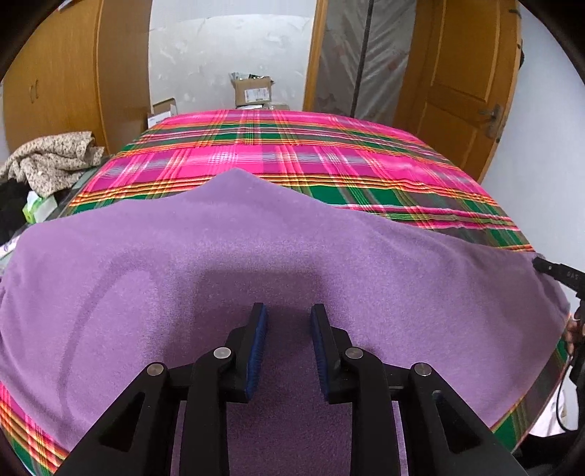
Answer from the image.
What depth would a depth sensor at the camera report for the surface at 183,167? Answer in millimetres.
About 256mm
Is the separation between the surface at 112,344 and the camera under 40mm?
No
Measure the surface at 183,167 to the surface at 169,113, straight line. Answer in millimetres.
About 1128mm
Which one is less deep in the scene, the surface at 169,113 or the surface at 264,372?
The surface at 264,372
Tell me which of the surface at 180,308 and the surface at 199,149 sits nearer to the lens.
The surface at 180,308
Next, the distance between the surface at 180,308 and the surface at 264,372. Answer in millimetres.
About 62mm
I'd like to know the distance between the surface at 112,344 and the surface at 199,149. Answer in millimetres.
About 294mm
